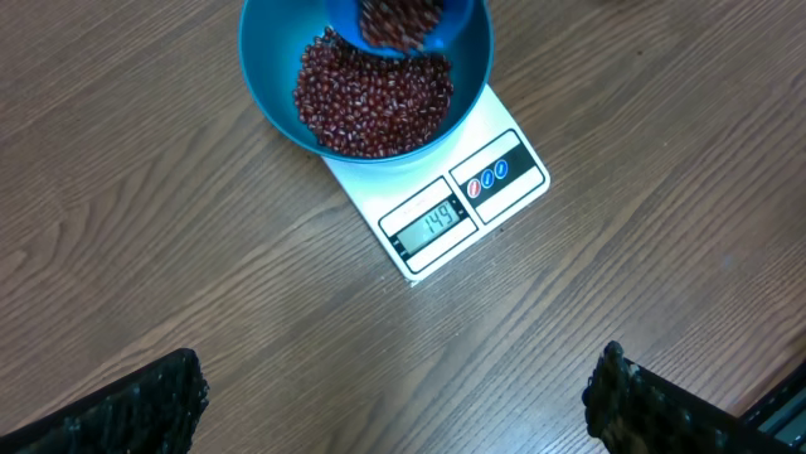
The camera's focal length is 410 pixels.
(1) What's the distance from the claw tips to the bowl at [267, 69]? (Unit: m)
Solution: Around 0.265 m.
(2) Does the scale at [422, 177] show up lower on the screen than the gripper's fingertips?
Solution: No.
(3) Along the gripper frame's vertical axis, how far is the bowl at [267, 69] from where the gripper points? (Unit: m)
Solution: 0.045 m up.
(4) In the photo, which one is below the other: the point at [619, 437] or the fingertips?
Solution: The point at [619, 437].
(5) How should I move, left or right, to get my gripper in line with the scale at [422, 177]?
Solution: Right.
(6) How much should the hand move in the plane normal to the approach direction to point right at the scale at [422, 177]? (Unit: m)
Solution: 0.015 m to the right and 0.041 m down.
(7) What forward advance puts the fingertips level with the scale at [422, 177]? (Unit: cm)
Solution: Around 25.7 cm.
